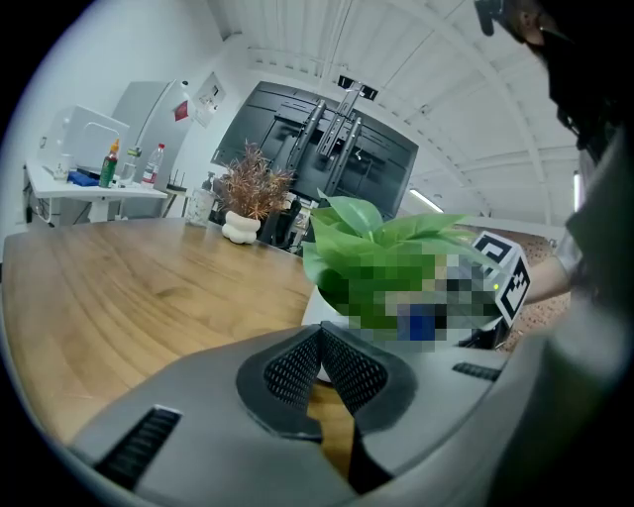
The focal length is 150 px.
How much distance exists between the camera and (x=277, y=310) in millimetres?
216

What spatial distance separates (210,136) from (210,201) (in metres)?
2.112

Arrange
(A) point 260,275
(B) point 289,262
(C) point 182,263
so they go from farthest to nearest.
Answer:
(B) point 289,262
(A) point 260,275
(C) point 182,263

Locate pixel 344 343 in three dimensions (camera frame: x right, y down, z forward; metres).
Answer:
(0.015, 0.053, 0.080)

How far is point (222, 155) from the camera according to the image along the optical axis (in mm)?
735

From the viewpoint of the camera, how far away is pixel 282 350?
0.236ft

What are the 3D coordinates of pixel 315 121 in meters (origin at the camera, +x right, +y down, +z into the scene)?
(-0.016, -0.681, 0.627)

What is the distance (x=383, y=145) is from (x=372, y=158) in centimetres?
11.0

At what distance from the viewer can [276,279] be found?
0.311m

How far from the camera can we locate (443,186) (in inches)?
107.75

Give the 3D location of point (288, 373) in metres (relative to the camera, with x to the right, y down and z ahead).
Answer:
(-0.017, 0.068, 0.070)

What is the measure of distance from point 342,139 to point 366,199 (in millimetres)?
365

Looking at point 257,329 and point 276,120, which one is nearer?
point 257,329

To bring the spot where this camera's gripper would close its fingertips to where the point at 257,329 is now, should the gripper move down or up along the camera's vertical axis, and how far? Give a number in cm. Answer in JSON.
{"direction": "down", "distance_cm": 3.9}

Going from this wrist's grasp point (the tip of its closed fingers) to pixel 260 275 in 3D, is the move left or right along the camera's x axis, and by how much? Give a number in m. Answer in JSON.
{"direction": "left", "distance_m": 0.129}

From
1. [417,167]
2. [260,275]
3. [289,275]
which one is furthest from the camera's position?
[417,167]

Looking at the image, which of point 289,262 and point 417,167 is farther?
point 417,167

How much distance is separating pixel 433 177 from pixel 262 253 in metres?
3.931

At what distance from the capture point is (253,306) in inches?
7.82

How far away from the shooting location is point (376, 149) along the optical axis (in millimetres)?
715

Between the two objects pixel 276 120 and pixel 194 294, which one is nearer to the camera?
pixel 194 294

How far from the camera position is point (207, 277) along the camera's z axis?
207 mm

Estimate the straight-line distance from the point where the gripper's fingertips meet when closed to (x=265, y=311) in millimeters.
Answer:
128

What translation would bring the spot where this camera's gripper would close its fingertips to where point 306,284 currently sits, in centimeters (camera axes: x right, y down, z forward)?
(-3.6, 2.2, 23.8)

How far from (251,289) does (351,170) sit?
0.835 m

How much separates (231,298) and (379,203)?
0.914 m

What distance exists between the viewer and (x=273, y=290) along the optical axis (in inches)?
10.45
